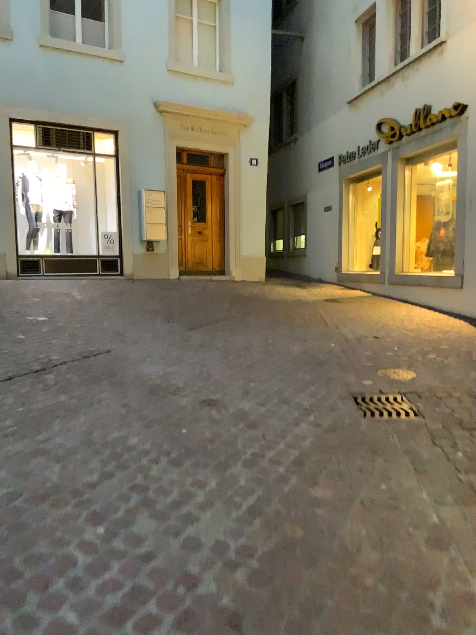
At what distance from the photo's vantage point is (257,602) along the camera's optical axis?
5.55ft

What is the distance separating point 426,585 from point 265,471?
933 mm

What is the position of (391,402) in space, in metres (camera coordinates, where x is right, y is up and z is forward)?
(1.08, -0.64, 3.67)

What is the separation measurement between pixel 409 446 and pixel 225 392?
1.33 m

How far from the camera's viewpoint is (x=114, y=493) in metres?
2.29

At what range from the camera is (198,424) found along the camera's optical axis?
3.12 metres

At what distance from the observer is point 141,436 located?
2.91 meters

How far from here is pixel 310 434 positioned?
10.00 feet

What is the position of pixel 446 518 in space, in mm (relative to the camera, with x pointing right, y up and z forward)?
(890, -884, 2234)

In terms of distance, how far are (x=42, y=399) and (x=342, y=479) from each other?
1.97m

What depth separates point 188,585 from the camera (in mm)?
1752

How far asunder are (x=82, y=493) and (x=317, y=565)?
3.43 feet

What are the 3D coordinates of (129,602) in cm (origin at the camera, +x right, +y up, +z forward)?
(-34, -92, 166)

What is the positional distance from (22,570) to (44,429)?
120 cm

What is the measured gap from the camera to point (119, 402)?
11.2 feet

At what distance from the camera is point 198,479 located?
97.3 inches

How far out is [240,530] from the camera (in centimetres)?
206
